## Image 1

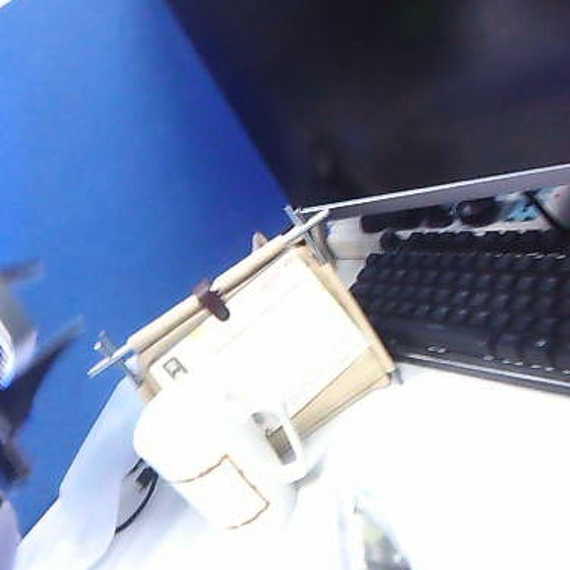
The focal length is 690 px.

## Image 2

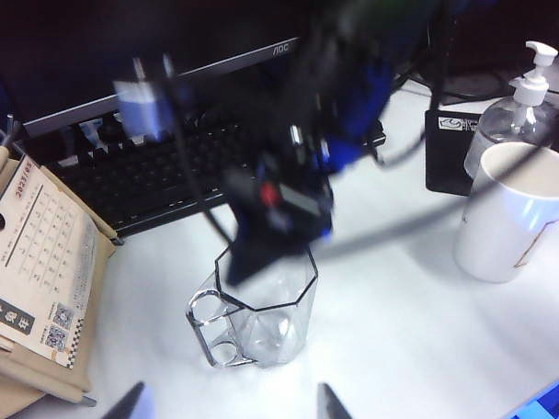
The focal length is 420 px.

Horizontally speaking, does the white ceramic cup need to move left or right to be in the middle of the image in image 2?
left
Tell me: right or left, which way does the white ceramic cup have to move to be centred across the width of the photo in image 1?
right
